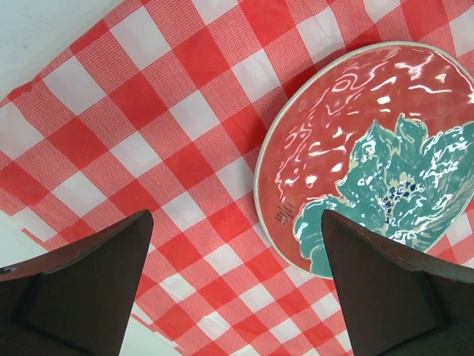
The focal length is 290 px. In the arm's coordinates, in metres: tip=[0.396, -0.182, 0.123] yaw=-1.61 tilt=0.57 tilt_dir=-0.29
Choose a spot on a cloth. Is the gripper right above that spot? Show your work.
Cloth: at (150, 115)
Going straight down, the gripper lands at: (217, 162)
Offset right in the picture: about -0.051 m
Offset up in the picture: about 0.041 m
Picture right, in the arm's axes = (cos(yaw), sin(yaw)) = (cos(-1.61), sin(-1.61)) = (-0.039, -0.999)
Picture up, in the arm's axes = (-sin(yaw), cos(yaw)) = (0.999, -0.039)
Move = offset right * picture right + offset up * picture up = -0.051 * (-0.039, -0.999) + 0.041 * (0.999, -0.039) = (0.043, 0.049) m
New position = tip + move = (0.396, -0.182) + (0.043, 0.049) = (0.439, -0.133) m
Length of the move = sqrt(0.043^2 + 0.049^2) = 0.065 m
Lined up (within 0.02 m)? 0.065 >= 0.02, so no
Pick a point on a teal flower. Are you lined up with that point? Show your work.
Teal flower: at (407, 185)
Going straight down, the gripper lands at: (217, 162)
Offset right in the picture: about 0.182 m
Offset up in the picture: about -0.030 m
Picture right, in the arm's axes = (cos(yaw), sin(yaw)) = (cos(-1.61), sin(-1.61)) = (-0.039, -0.999)
Picture up, in the arm's axes = (-sin(yaw), cos(yaw)) = (0.999, -0.039)
Move = offset right * picture right + offset up * picture up = 0.182 * (-0.039, -0.999) + (-0.030) * (0.999, -0.039) = (-0.037, -0.181) m
New position = tip + move = (0.396, -0.182) + (-0.037, -0.181) = (0.359, -0.363) m
Length of the move = sqrt((-0.037)^2 + (-0.181)^2) = 0.185 m
Lined up (within 0.02 m)? 0.185 >= 0.02, so no
